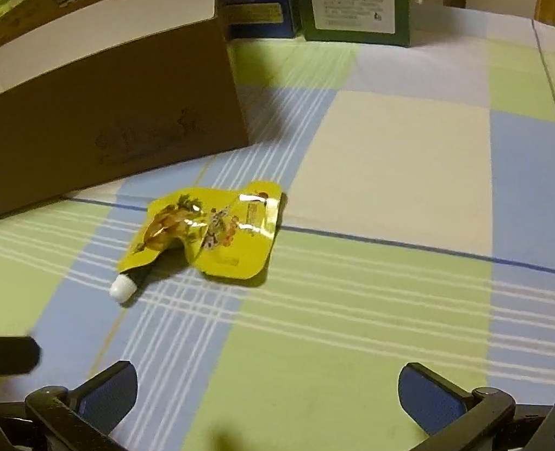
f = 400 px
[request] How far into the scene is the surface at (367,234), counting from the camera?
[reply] ~25.4 centimeters
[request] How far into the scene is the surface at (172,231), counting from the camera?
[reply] ~25.7 centimeters
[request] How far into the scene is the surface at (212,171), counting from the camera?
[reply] ~31.5 centimeters
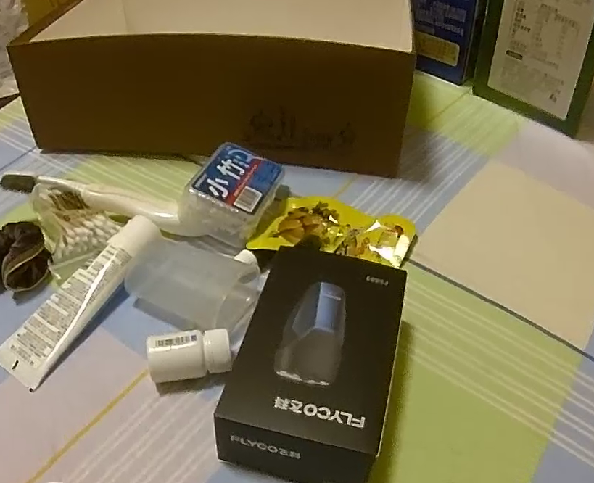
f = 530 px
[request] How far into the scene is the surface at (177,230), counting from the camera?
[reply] ~38.0 centimeters
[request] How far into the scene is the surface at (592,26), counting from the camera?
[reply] ~43.4 centimeters
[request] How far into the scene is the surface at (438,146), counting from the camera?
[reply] ~48.5 centimeters
